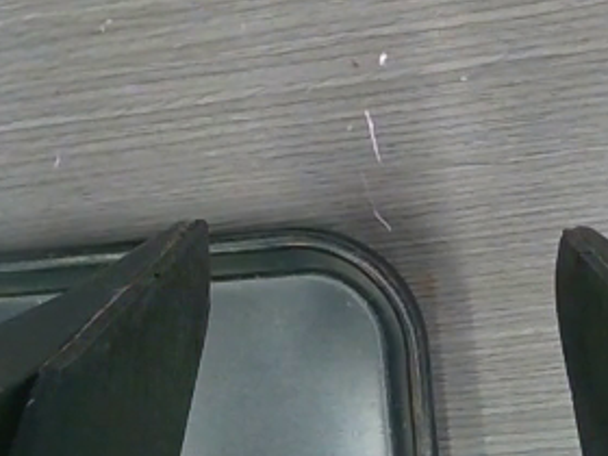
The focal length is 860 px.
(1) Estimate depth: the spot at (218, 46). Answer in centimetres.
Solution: 27.7 centimetres
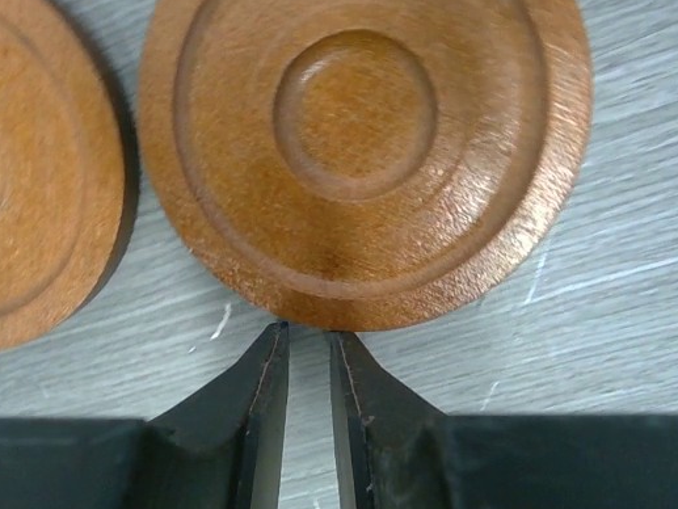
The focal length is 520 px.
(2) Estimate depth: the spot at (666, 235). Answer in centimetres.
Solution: 14.1 centimetres
